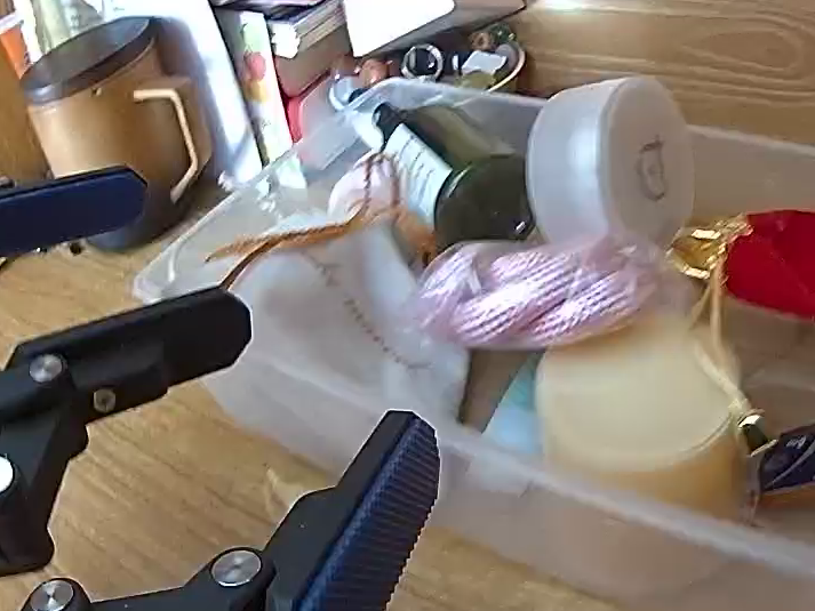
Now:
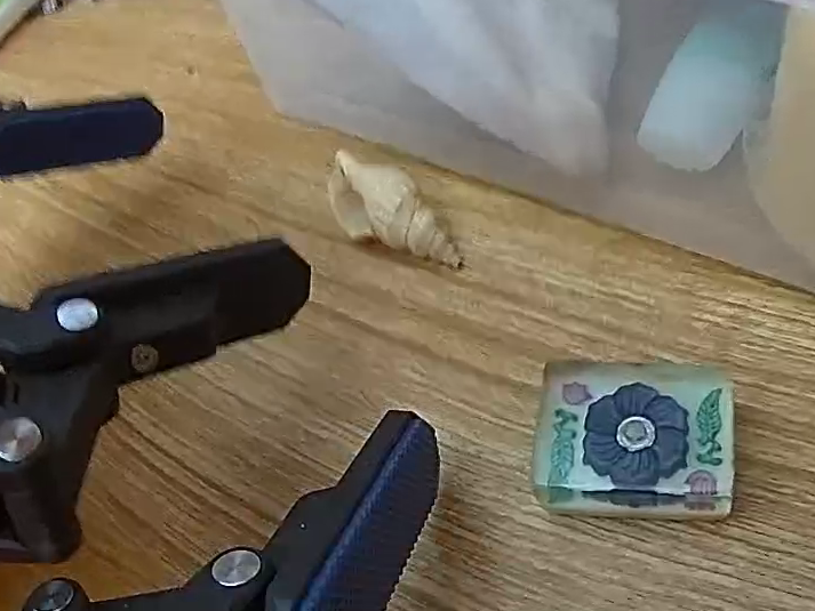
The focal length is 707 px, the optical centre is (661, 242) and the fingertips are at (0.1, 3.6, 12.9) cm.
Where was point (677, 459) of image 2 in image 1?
out of view
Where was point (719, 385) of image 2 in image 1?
out of view
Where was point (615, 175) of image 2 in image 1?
[446, 507]
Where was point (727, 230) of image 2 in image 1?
[519, 548]
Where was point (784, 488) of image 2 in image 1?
out of view
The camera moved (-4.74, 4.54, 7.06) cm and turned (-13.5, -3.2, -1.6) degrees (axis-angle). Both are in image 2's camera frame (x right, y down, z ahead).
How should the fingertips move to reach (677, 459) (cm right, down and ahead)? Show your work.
In image 1: out of view, so can't triangulate
Depth by eye ≈ 11.6 cm
Right of the camera = (x - centre x) · depth / focal length = (677 - 661) · 11.6 / 707 = 0.3 cm
Down from the camera = (y - centre y) · depth / focal length = (459 - 242) · 11.6 / 707 = 3.6 cm
Offset = (right, down, depth) - fingertips = (0.3, 3.6, 11.6) - (0.1, 3.6, 12.9) = (0.2, 0.0, -1.3) cm
Between the fingers? yes
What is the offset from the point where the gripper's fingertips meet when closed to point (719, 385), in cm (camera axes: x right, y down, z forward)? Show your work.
In image 1: out of view, so can't triangulate
Depth by eye ≈ 12.2 cm
Right of the camera = (x - centre x) · depth / focal length = (719 - 661) · 12.2 / 707 = 1.0 cm
Down from the camera = (y - centre y) · depth / focal length = (385 - 242) · 12.2 / 707 = 2.5 cm
Offset = (right, down, depth) - fingertips = (1.0, 2.5, 12.2) - (0.1, 3.6, 12.9) = (0.9, -1.1, -0.7) cm
Between the fingers? maybe
